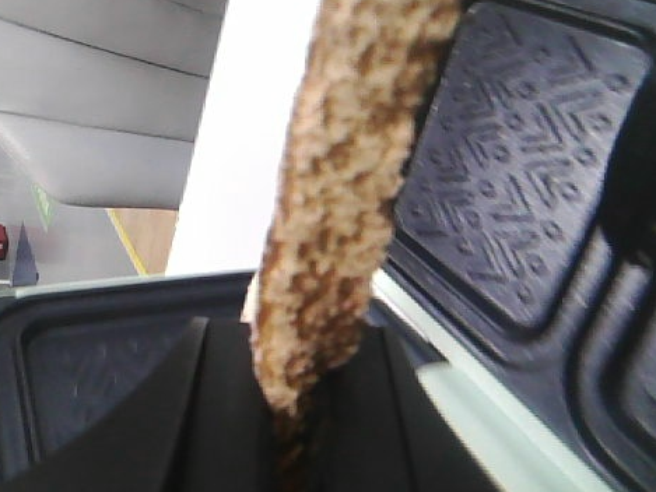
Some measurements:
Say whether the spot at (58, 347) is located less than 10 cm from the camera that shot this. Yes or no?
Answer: No.
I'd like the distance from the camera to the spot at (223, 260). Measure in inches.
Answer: 23.1 in.
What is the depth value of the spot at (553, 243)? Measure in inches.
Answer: 9.5 in.
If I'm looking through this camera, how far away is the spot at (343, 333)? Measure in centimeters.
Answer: 9.4 cm.
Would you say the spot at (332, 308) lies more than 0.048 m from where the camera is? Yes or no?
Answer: Yes.
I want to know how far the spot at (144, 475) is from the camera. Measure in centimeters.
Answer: 7.2 cm.
